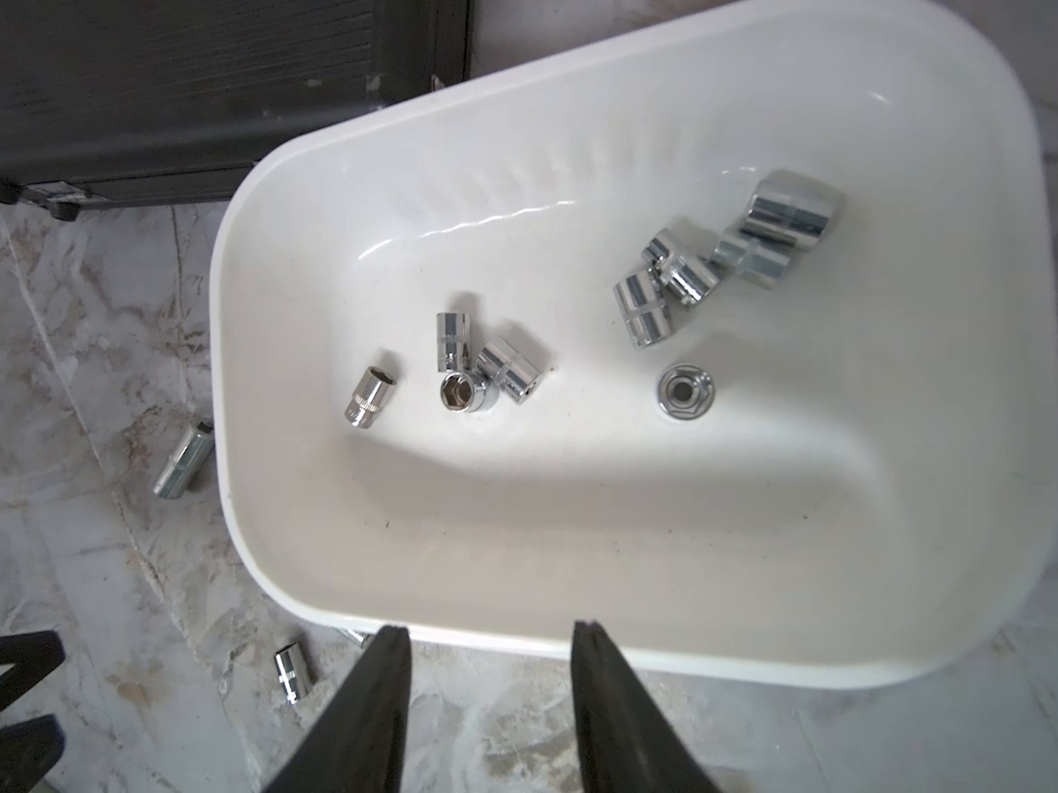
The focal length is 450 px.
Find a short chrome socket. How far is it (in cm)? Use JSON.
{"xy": [376, 384], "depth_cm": 20.9}
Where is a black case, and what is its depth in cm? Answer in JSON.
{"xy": [102, 103], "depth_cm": 20.3}
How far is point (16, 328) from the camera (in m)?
0.325
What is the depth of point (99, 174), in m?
0.224
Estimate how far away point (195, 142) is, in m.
0.189
